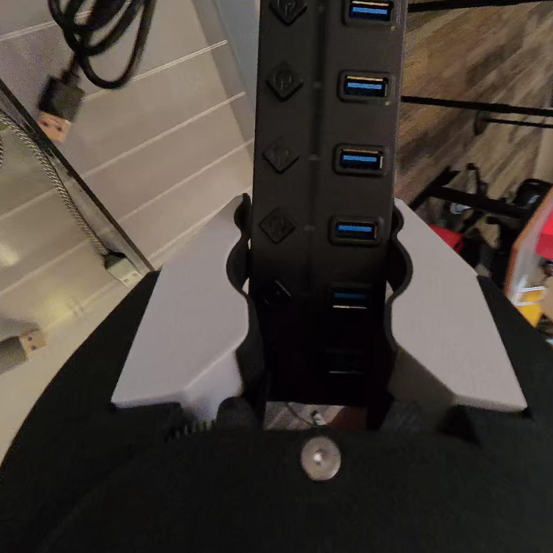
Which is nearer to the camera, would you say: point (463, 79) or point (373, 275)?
point (373, 275)

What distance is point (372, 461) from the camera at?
52 mm

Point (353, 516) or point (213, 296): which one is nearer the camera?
point (353, 516)

